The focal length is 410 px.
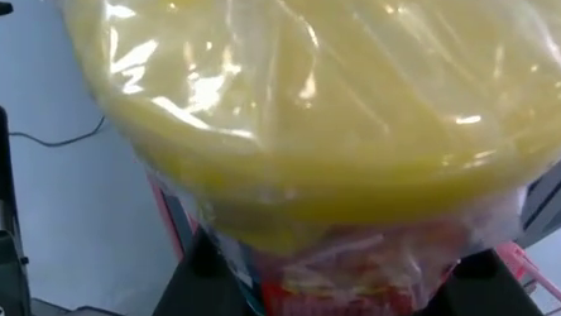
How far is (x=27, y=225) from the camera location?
112.5 cm

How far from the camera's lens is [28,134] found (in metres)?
1.328

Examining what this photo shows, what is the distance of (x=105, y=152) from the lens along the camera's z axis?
1.274 metres

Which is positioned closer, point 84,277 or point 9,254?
point 9,254

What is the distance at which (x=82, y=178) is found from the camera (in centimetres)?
121.4

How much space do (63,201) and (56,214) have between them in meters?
0.042

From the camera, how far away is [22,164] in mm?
1258

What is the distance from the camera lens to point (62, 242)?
108.3cm

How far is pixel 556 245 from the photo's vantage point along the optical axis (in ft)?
3.778

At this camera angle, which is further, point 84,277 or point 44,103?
point 44,103

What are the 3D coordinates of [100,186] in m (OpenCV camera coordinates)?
(-0.511, 0.082, 1.191)

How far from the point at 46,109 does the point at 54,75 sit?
0.572ft

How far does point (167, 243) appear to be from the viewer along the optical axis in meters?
1.071

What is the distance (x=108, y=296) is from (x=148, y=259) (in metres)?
0.122

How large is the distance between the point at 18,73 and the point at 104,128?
0.466 metres

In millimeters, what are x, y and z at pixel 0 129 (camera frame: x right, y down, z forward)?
(-406, -41, 610)
